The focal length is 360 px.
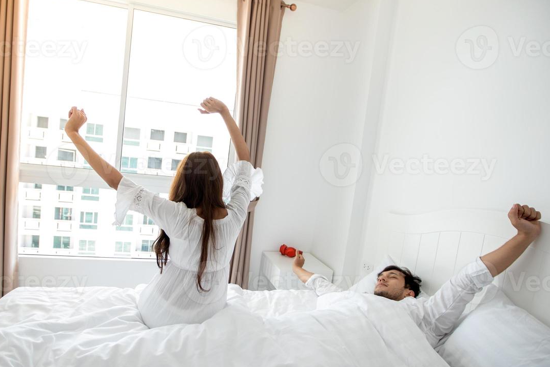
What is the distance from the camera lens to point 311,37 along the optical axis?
279 cm

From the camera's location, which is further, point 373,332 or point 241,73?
point 241,73

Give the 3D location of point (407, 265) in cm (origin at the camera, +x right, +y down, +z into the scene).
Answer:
(70, 44, 200)

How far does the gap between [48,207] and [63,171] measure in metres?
0.34

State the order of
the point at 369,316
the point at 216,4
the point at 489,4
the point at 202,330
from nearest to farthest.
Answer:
1. the point at 202,330
2. the point at 369,316
3. the point at 489,4
4. the point at 216,4

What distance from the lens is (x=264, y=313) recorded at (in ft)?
5.23

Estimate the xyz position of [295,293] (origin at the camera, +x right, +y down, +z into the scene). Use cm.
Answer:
(10, 56, 184)

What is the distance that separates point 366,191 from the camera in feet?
8.18

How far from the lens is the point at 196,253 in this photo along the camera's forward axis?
4.50ft

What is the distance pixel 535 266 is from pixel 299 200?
1.69 metres

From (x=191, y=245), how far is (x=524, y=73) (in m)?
1.52

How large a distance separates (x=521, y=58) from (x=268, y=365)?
1571 millimetres

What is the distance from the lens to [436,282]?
5.95 ft

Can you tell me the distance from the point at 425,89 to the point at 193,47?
5.36 feet

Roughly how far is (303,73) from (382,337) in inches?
80.4

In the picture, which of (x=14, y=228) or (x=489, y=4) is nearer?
(x=489, y=4)

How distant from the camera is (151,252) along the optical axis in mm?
2748

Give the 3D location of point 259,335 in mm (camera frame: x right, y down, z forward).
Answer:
(-53, 491, 1160)

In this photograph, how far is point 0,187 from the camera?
2086 mm

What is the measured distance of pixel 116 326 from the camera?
1.20m

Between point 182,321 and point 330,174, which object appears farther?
point 330,174

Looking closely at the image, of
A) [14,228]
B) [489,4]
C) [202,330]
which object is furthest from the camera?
[14,228]

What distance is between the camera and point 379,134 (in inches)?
95.9
